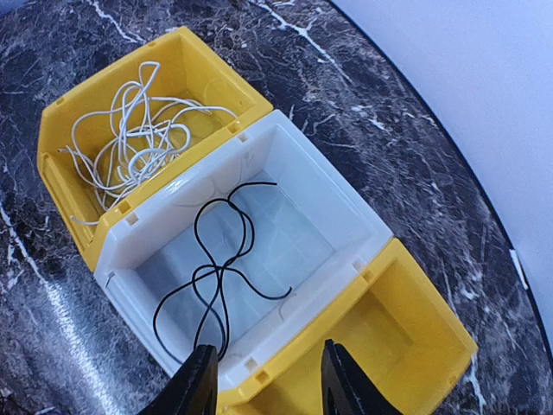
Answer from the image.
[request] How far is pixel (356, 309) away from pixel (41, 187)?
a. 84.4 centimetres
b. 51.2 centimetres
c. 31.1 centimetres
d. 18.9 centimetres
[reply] c.
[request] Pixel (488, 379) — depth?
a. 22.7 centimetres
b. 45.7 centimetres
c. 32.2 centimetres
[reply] a.
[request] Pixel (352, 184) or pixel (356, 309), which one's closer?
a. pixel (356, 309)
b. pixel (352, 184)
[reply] a.
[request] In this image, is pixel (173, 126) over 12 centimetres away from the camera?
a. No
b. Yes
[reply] b.
